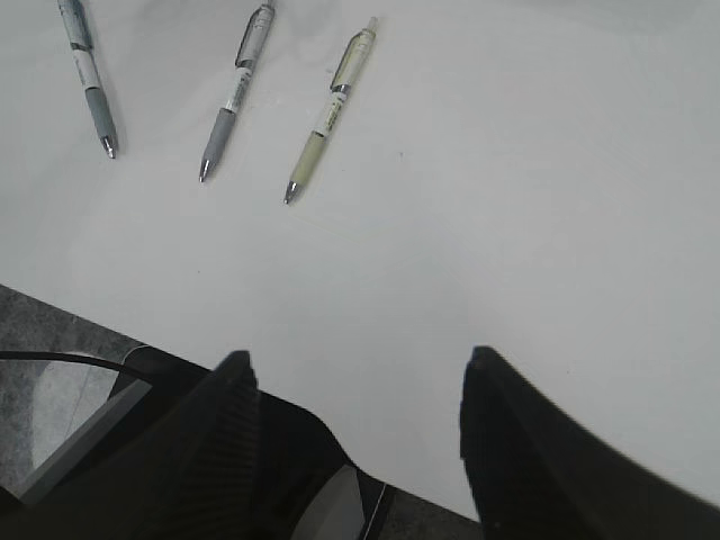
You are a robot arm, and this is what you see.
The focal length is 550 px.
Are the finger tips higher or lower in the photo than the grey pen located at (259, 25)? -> lower
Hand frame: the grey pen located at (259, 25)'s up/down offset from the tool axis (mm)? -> 54 millimetres up
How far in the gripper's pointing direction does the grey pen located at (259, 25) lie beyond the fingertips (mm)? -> 342 millimetres
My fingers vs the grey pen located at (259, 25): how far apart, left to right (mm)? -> 65 millimetres to the left
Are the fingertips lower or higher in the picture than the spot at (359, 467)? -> higher
